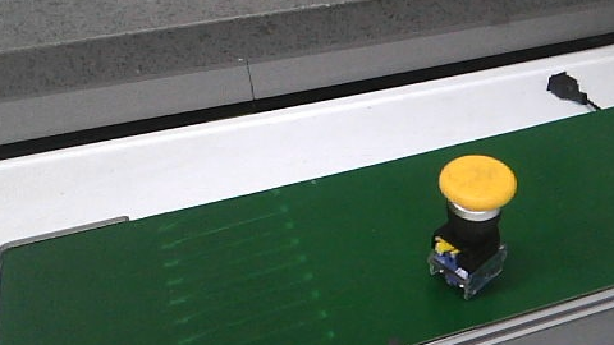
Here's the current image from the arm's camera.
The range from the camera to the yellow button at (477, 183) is 0.30 meters.
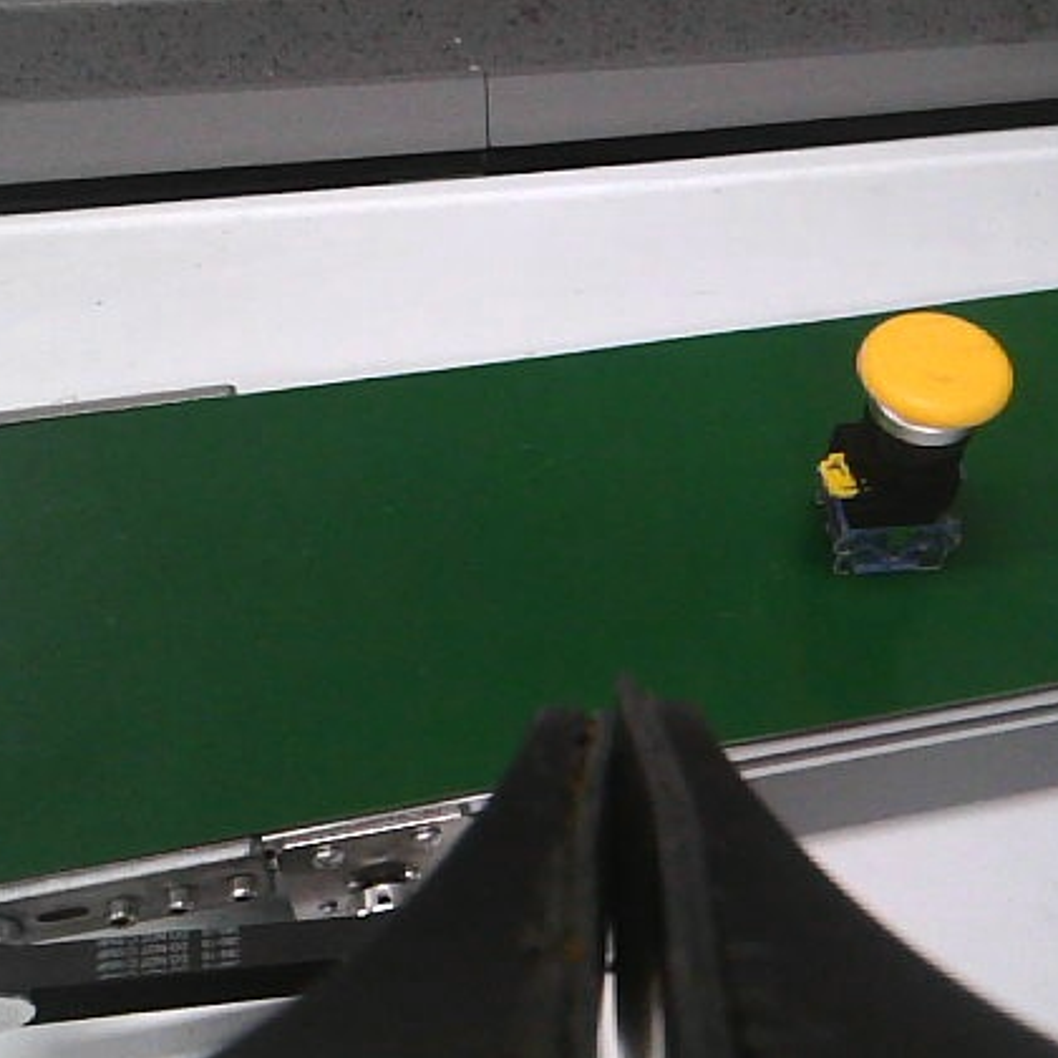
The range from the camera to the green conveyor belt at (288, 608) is 0.35 meters.
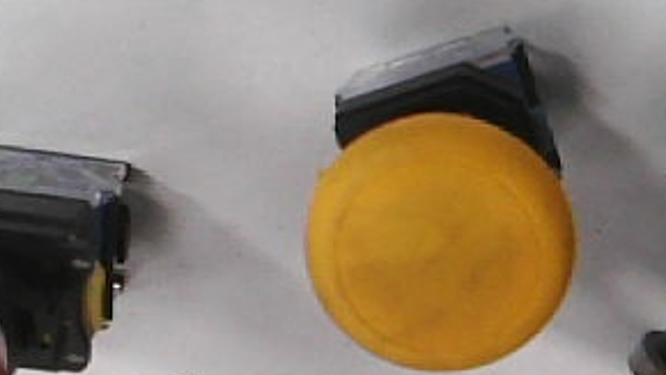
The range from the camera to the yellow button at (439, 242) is 0.16 meters.
